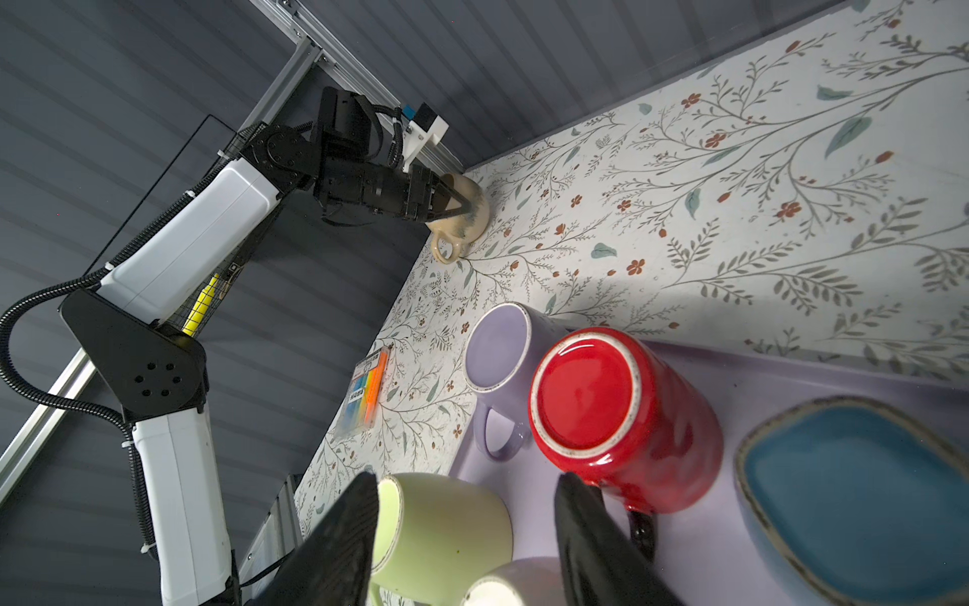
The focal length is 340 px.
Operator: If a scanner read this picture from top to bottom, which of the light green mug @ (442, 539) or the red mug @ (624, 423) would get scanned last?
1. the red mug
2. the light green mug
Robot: 2
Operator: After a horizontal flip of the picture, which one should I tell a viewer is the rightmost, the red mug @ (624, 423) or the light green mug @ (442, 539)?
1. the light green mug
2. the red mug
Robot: 1
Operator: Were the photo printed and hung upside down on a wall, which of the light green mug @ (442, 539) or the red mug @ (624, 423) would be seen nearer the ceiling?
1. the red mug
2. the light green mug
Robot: 2
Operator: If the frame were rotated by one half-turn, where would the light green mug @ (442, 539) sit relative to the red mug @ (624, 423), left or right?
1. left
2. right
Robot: 2
